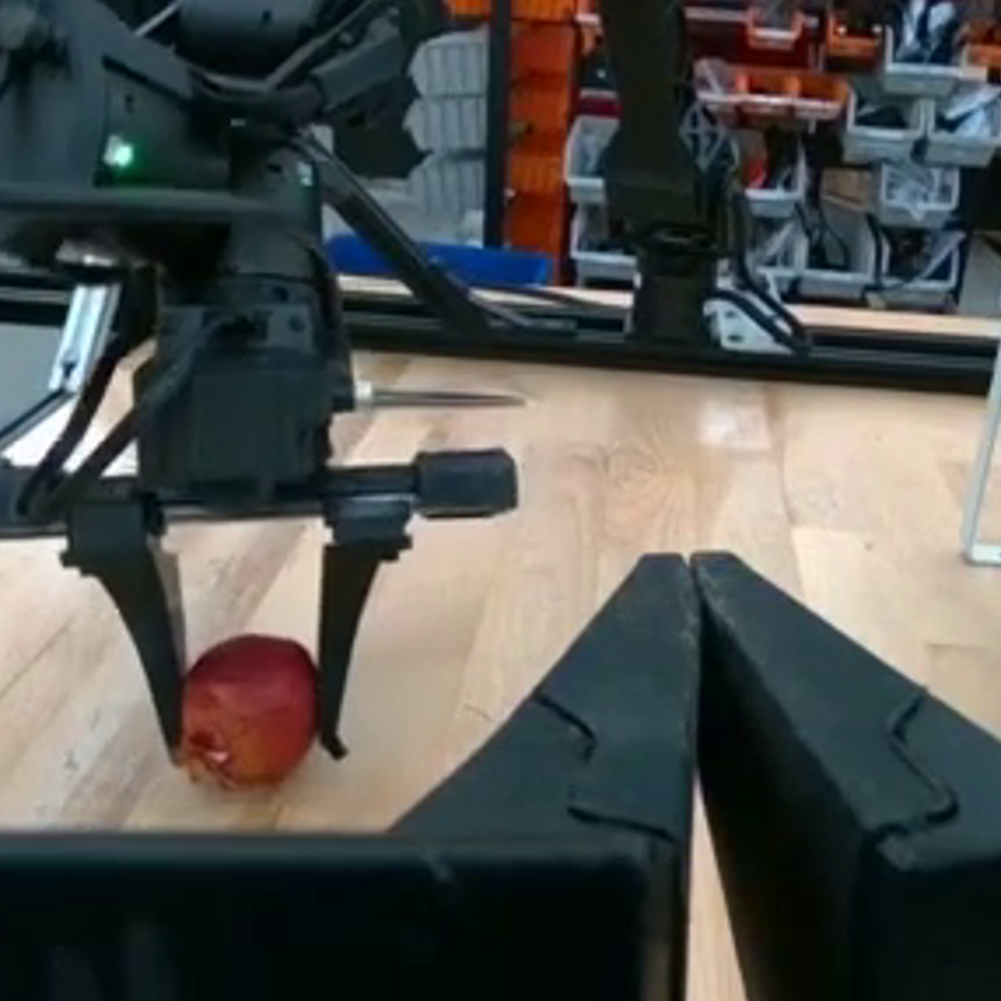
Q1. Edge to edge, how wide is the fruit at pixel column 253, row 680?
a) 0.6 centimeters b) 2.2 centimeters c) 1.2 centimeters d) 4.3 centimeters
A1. d)

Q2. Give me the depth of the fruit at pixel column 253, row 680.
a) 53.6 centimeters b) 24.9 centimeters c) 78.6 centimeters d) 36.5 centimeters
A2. d)

